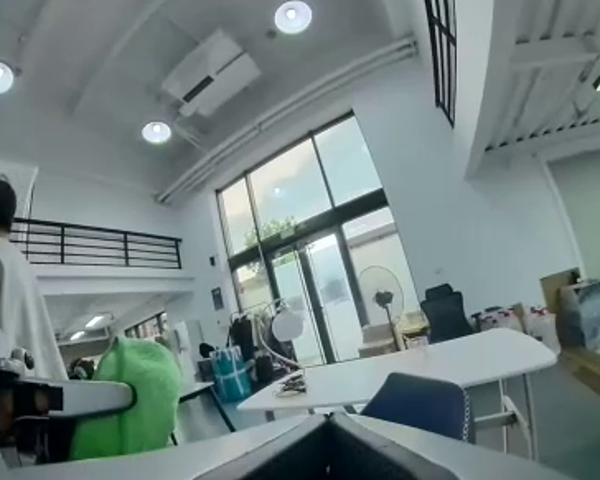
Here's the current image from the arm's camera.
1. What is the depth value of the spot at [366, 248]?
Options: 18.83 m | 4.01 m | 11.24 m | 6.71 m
4.01 m
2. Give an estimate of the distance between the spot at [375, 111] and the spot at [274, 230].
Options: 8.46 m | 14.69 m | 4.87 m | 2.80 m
2.80 m
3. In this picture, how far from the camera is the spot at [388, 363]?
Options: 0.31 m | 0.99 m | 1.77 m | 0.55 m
0.99 m
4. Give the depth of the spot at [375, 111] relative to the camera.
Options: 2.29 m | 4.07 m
4.07 m
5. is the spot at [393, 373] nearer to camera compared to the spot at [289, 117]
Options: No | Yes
Yes
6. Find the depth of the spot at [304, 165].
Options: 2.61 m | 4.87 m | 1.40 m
4.87 m
